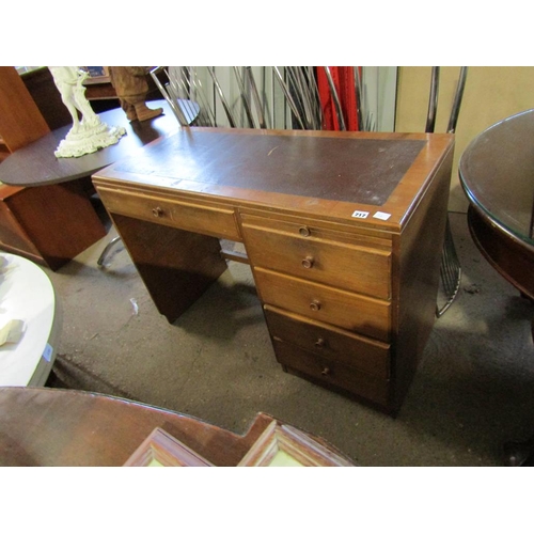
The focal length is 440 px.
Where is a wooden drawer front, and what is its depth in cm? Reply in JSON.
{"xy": [320, 260], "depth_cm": 124.5}
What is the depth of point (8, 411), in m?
0.941
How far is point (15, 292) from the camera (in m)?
1.607
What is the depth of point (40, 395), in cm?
95.1
